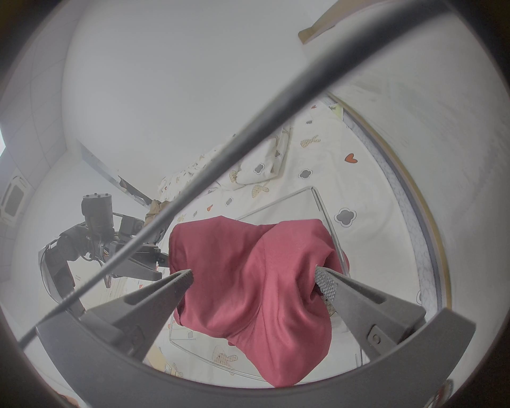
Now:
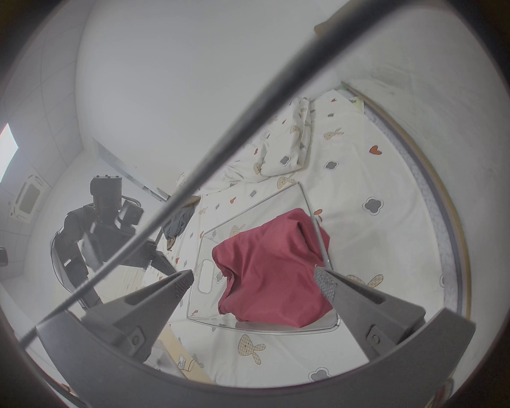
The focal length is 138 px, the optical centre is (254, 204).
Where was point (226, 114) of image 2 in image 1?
[207, 119]
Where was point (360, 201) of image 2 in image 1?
[332, 212]
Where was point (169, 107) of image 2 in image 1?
[151, 110]
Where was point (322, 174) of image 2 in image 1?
[295, 183]
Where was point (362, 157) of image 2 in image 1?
[337, 165]
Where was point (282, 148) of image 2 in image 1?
[258, 155]
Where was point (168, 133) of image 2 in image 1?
[150, 137]
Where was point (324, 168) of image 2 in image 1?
[298, 176]
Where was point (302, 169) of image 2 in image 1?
[276, 178]
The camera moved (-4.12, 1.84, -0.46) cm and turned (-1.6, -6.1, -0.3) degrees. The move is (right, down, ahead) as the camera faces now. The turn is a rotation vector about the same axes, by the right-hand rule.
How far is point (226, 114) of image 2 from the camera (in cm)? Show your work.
In image 1: (207, 119)
Lens distortion: too large to triangulate
Depth by eye: about 98.8 cm
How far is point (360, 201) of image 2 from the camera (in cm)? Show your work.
In image 1: (332, 212)
Lens distortion: too large to triangulate
Depth by eye: about 28.1 cm
